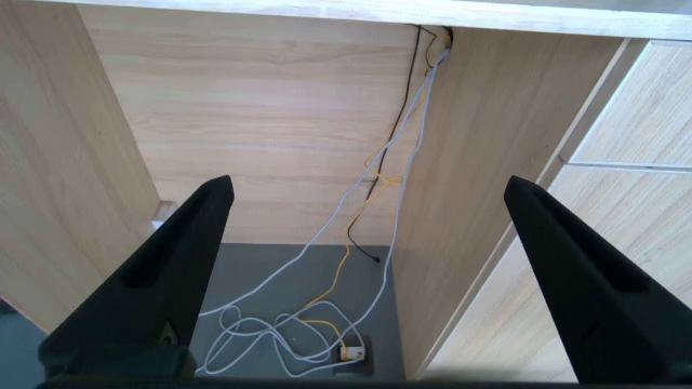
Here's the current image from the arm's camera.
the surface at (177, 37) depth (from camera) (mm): 786
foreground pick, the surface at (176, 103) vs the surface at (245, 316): surface at (176, 103)
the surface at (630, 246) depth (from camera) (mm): 462
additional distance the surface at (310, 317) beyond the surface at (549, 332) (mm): 454
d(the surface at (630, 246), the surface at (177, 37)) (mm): 890
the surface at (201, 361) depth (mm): 1063
